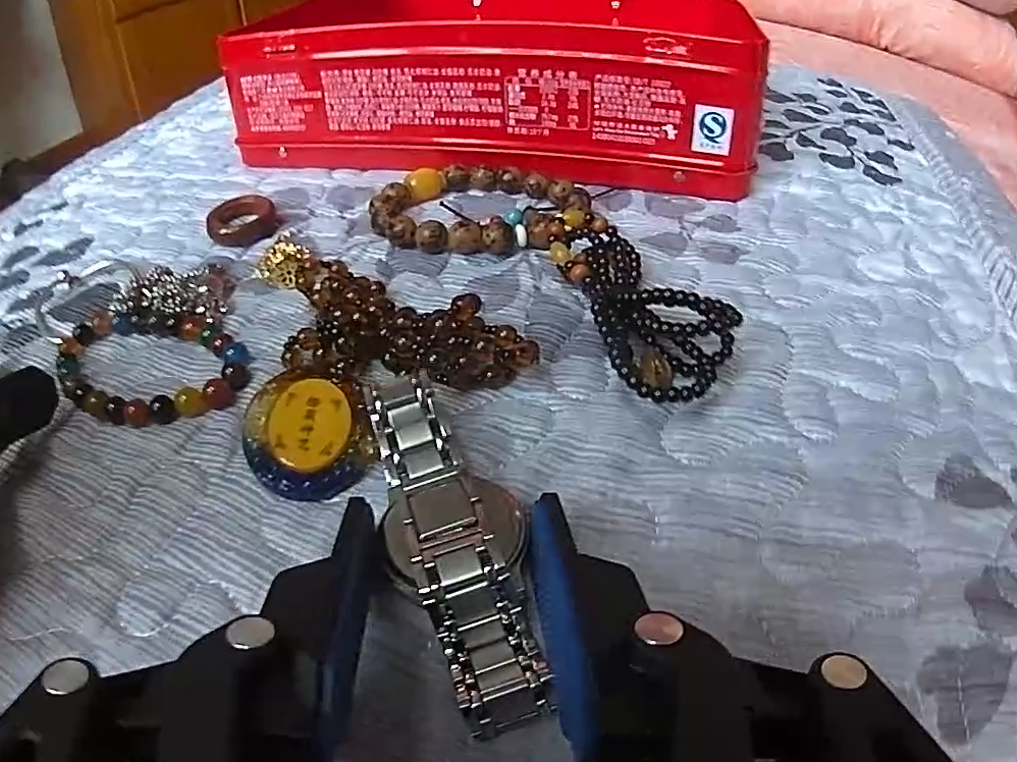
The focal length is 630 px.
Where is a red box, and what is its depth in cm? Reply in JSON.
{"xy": [590, 74], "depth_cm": 21.8}
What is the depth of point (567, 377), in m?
0.163
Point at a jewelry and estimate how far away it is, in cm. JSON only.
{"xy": [663, 360], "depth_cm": 15.9}
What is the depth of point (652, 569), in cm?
11.6
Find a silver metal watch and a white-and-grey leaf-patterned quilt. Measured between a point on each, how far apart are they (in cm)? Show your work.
Silver metal watch: at (453, 534), depth ≈ 11.0 cm
White-and-grey leaf-patterned quilt: at (918, 475), depth ≈ 12.3 cm
Offset in the image plane ≈ 11.6 cm
Depth offset = 12.3 - 11.0 = 1.3 cm
Distance = sqrt(offset in the image plane^2 + depth offset^2) = sqrt(11.6^2 + 1.3^2) = 11.7 cm
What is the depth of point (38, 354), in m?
0.187
